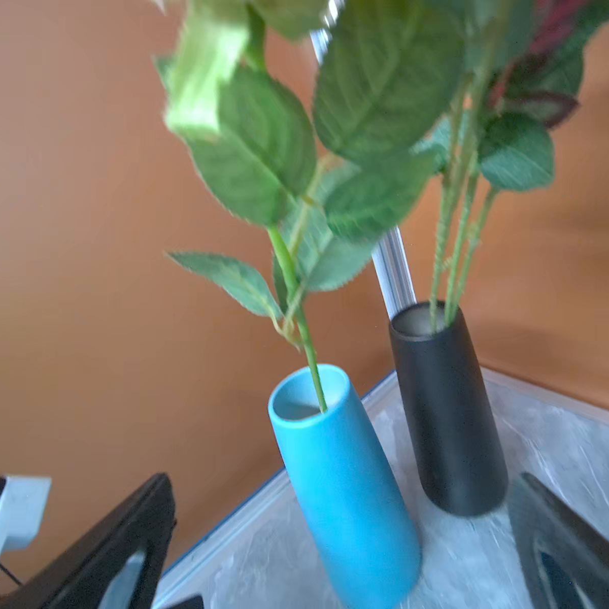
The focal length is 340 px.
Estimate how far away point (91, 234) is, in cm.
38.9
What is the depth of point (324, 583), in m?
0.36
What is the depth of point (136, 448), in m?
0.44
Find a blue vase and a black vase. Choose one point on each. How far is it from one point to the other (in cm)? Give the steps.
Blue vase: at (348, 496), depth ~ 27.1 cm
Black vase: at (457, 447), depth ~ 33.7 cm
Gap across the image ~ 10.9 cm
Depth gap = 33.7 - 27.1 = 6.6 cm
Distance = sqrt(gap across the image**2 + depth gap**2) = sqrt(10.9**2 + 6.6**2) = 12.7 cm
